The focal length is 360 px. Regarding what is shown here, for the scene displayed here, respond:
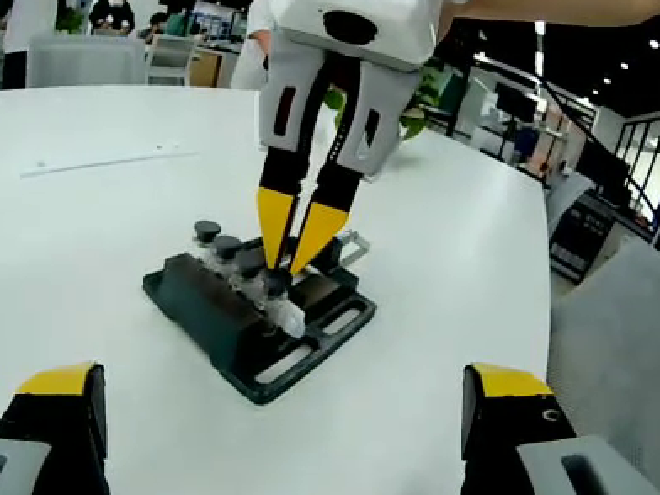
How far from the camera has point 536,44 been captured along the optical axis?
13.163 ft

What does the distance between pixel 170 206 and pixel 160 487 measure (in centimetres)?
30.4

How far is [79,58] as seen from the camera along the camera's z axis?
0.863 metres

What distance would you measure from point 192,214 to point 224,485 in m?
0.287

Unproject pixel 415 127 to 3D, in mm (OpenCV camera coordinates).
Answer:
(208, -280, 794)

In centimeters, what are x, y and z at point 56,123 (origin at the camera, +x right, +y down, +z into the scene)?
(-49.6, -22.3, 47.9)

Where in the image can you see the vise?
[307,340]

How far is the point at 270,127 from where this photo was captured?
0.588 feet

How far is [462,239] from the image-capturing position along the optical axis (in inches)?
21.16

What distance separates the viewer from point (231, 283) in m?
0.216

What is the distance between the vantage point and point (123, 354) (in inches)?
7.40

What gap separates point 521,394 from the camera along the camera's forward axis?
0.089m

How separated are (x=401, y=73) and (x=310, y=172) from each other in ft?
1.435

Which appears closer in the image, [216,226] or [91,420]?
[91,420]

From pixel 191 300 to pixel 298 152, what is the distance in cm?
11.2

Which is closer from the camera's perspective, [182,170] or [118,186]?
[118,186]

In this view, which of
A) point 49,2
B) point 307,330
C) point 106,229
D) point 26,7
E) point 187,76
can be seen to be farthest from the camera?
point 187,76

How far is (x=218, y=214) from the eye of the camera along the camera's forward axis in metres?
0.380
